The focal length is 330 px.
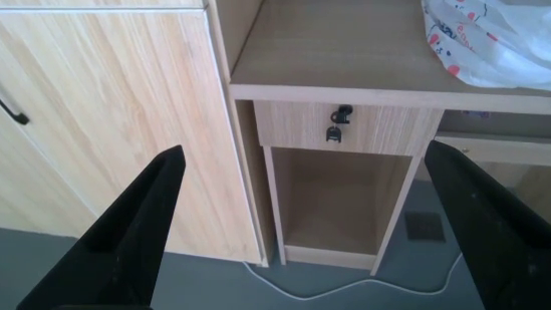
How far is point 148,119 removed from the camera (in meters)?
0.565

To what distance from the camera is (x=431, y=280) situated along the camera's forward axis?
36.83 inches

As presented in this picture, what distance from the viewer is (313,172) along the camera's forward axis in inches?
41.43

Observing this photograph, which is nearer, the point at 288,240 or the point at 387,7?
the point at 387,7

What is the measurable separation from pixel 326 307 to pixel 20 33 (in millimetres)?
893

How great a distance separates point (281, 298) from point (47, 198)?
66.6cm

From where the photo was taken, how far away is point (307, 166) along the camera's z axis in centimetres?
106.5

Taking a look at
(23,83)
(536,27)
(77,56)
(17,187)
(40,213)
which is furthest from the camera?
(40,213)

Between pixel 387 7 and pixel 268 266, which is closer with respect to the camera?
pixel 387 7

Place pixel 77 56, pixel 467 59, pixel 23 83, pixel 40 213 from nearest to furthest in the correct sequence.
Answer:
pixel 467 59 < pixel 77 56 < pixel 23 83 < pixel 40 213

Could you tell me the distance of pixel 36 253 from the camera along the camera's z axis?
39.65 inches

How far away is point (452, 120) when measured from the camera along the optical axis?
0.542 metres

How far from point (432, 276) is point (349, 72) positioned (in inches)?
28.81

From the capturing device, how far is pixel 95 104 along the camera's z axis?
1.830ft

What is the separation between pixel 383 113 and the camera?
1.662 feet

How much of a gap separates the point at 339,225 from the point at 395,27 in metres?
0.559

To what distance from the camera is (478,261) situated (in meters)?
0.099

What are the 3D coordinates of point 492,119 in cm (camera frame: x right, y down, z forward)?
(34.8, -5.6, 53.8)

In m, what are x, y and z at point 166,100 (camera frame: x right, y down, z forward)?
(-0.172, -0.085, 0.529)

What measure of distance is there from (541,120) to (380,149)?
0.243 meters

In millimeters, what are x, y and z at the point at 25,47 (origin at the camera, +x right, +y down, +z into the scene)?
(-368, -158, 495)

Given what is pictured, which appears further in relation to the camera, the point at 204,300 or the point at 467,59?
the point at 204,300

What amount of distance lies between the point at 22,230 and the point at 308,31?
3.364 feet
